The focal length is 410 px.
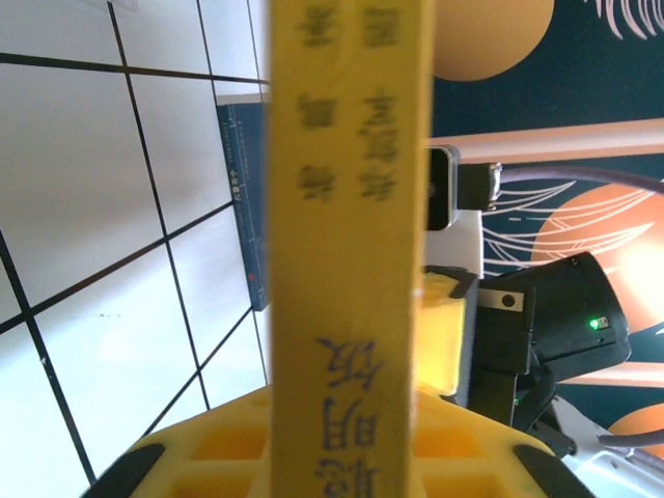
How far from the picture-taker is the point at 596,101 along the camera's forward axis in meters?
0.509

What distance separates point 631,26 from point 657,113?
0.108 meters

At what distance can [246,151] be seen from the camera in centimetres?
35.7

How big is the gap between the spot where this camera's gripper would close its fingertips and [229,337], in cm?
26.3

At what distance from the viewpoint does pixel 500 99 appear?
1.733ft

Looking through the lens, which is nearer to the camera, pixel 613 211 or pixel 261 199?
pixel 261 199

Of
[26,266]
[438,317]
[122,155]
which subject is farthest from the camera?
[122,155]

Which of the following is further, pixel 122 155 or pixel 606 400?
pixel 606 400

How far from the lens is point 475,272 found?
197mm

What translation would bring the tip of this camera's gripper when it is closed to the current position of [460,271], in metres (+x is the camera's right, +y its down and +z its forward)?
(0.056, -0.025, 0.089)

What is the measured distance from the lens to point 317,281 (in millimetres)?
47

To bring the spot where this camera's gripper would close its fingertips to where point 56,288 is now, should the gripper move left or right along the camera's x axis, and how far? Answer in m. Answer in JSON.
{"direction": "left", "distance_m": 0.124}

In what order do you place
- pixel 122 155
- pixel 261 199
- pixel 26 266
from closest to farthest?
1. pixel 26 266
2. pixel 122 155
3. pixel 261 199

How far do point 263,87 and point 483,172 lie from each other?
293 millimetres

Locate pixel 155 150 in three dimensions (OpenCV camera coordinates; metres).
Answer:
(-0.108, -0.062, 0.252)

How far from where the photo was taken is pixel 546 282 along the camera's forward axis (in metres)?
0.247

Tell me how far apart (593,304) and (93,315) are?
0.272 m

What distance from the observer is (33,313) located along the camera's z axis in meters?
0.172

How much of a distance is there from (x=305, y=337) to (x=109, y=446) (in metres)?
0.217

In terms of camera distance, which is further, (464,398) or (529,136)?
(529,136)

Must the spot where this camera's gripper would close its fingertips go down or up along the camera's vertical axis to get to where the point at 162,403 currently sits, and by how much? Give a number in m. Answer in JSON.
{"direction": "down", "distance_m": 0.060}

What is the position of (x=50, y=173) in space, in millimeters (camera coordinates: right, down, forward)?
(-125, -35, 181)

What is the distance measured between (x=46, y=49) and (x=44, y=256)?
0.302 ft

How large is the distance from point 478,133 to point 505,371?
43.3 centimetres

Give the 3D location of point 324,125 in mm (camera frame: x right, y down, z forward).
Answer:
(-1, -14, 46)

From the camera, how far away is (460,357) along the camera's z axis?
0.139m

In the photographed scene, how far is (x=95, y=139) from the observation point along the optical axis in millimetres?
206
